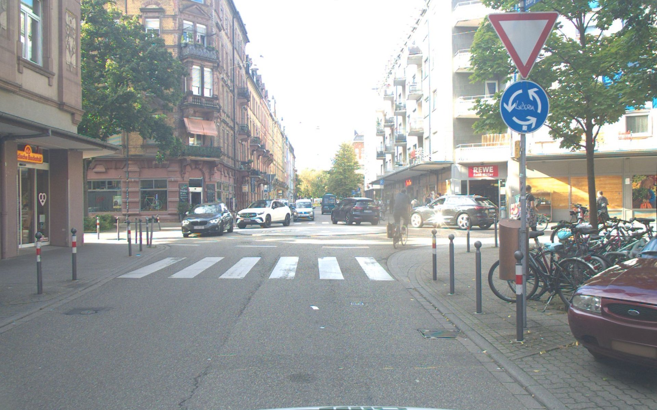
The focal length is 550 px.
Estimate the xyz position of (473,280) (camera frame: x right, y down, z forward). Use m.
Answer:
(2.57, 1.38, 10.19)

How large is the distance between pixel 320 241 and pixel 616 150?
17.8 meters

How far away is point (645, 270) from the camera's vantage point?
492 centimetres

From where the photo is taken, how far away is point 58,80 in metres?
16.7

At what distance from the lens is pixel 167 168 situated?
39645 mm

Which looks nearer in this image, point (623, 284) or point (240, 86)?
point (623, 284)

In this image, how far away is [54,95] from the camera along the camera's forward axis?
16.6 metres

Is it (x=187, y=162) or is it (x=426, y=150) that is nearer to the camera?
(x=426, y=150)

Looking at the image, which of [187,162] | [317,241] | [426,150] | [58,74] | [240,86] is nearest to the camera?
[58,74]

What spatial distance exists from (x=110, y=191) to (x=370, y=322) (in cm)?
3657

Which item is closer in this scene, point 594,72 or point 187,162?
point 594,72

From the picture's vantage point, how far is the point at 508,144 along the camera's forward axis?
108 ft

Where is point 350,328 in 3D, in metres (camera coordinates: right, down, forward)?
(0.20, 1.47, 6.72)

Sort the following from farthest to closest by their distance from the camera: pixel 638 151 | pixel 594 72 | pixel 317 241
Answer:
1. pixel 638 151
2. pixel 317 241
3. pixel 594 72

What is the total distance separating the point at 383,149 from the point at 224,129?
85.6 feet

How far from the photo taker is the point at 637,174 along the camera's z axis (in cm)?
3001

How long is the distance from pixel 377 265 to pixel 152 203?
1184 inches

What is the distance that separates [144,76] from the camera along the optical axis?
32.8 m

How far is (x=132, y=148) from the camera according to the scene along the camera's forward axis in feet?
130

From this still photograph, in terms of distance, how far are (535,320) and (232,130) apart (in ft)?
151

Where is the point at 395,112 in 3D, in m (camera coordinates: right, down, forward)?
(5.59, -7.76, 50.49)

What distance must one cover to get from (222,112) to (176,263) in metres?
33.3

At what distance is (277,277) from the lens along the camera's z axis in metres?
11.0
